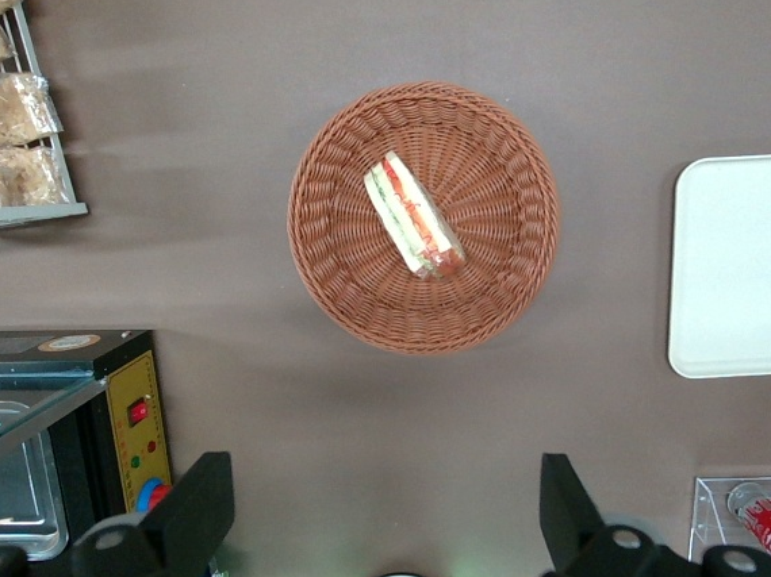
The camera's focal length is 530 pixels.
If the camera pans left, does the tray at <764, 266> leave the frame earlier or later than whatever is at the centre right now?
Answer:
earlier
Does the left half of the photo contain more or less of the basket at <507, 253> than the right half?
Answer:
less
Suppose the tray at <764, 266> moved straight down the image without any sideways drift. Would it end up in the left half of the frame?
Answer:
no
